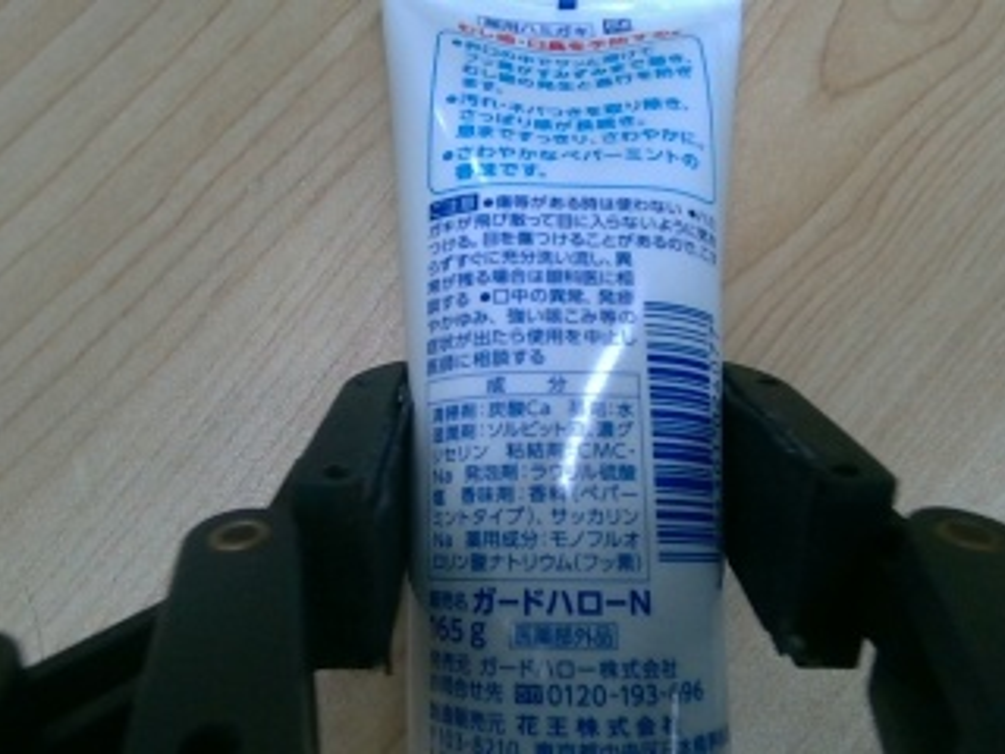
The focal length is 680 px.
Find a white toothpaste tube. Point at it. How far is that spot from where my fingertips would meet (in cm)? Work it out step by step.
Where the fingertips would meet: at (548, 416), depth ≈ 11.2 cm
White toothpaste tube: at (563, 95), depth ≈ 10.1 cm
Forward = object depth - fingertip depth = 10.1 - 11.2 = -1.1 cm
Right of the fingertips ≈ 0.1 cm
Down from the fingertips ≈ -4.8 cm
Total distance = sqrt(forward^2 + right^2 + down^2) = sqrt((-1.1)^2 + 0.1^2 + (-4.8)^2) = 4.9 cm
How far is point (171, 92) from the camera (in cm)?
11.6
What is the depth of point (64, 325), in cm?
11.1
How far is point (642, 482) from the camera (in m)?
0.080
